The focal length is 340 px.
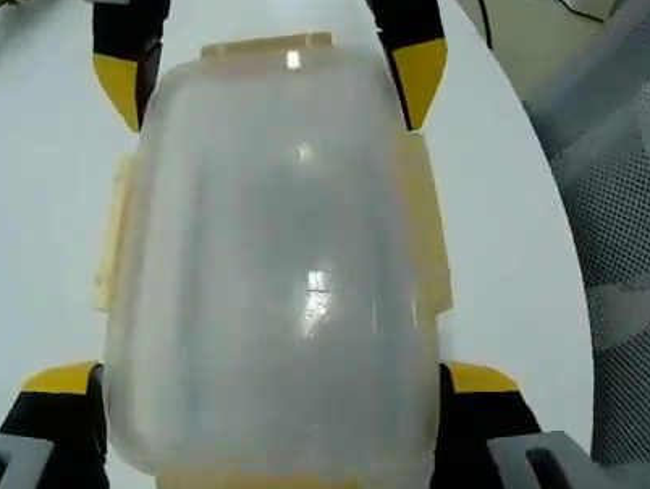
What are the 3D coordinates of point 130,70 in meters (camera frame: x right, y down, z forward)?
(-0.074, -0.066, 0.104)

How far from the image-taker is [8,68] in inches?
10.31

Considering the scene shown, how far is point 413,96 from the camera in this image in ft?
0.398

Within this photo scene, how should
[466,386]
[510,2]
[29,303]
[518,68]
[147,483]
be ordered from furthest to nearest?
[510,2], [518,68], [29,303], [147,483], [466,386]

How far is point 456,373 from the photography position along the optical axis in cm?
10.3

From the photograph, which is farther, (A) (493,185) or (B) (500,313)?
(A) (493,185)

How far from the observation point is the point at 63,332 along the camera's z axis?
0.165m

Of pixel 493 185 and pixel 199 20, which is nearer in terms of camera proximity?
pixel 493 185

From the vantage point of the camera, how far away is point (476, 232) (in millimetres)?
180

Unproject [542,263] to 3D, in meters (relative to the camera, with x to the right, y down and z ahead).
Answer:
(0.128, 0.014, 0.173)

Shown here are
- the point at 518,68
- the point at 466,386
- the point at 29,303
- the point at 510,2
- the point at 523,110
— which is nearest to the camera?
the point at 466,386

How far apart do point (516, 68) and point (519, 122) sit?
147.9 cm

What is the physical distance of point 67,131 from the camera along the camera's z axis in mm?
214

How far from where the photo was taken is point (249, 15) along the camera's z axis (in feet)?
0.800

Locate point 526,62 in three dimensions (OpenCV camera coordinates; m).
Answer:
(1.001, -0.824, 1.268)

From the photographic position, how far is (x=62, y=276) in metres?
0.176

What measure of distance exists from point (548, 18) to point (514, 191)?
2.152 m

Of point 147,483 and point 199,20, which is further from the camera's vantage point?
point 199,20

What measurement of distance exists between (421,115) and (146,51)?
0.112m

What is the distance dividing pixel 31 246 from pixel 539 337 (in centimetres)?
33.7

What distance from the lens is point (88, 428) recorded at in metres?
0.063

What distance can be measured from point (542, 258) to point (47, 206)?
1.104 feet
